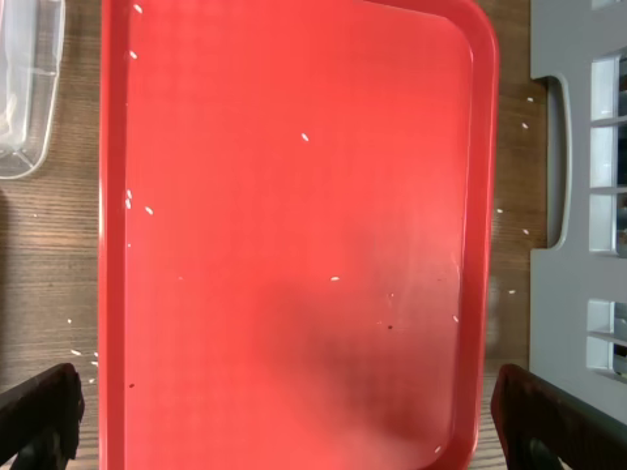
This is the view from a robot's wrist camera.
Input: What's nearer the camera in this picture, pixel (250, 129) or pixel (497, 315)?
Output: pixel (250, 129)
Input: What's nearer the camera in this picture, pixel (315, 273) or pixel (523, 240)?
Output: pixel (315, 273)
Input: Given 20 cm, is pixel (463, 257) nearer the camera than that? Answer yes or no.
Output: no
